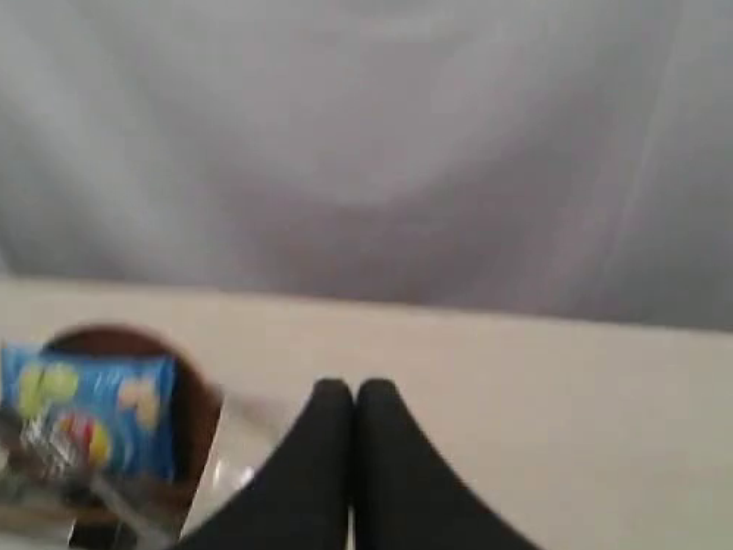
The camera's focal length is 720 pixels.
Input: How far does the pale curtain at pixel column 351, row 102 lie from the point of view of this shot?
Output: 0.832 m
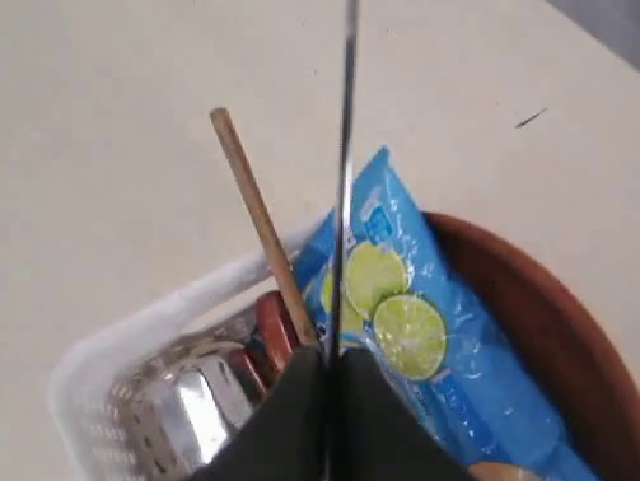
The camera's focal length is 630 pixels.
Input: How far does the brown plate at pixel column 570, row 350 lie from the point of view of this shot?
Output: 0.181 m
